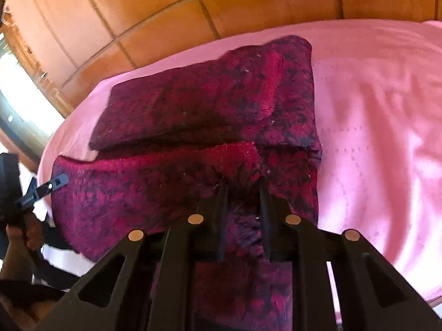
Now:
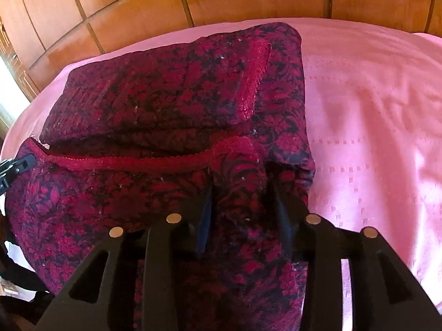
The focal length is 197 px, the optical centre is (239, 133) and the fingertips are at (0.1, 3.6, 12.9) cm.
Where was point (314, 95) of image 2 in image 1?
[323, 93]
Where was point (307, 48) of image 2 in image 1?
[318, 53]
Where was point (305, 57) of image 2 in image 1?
[315, 61]
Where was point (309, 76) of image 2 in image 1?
[320, 77]
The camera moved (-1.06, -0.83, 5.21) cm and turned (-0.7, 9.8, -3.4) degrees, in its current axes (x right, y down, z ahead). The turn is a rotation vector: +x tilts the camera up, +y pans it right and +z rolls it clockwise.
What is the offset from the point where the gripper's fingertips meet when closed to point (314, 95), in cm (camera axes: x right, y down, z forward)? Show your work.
Match in image 1: (323, 93)
Lens distortion: too large to triangulate
Estimated depth ≈ 20.8 cm
Right of the camera ≈ 8.5 cm
Down from the camera ≈ -4.3 cm
Offset = (right, down, depth) − fingertips = (8.5, -4.3, 20.8) − (0.1, 3.6, 12.9) = (8.4, -7.9, 7.9) cm
Between the fingers? no
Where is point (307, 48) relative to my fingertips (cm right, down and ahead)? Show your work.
Match in image 1: (318, 53)
Lens distortion: too large to triangulate
Estimated depth ≈ 28.5 cm
Right of the camera ≈ 11.1 cm
Down from the camera ≈ -13.8 cm
Offset = (right, down, depth) − fingertips = (11.1, -13.8, 28.5) − (0.1, 3.6, 12.9) = (11.0, -17.4, 15.6) cm
Between the fingers? no
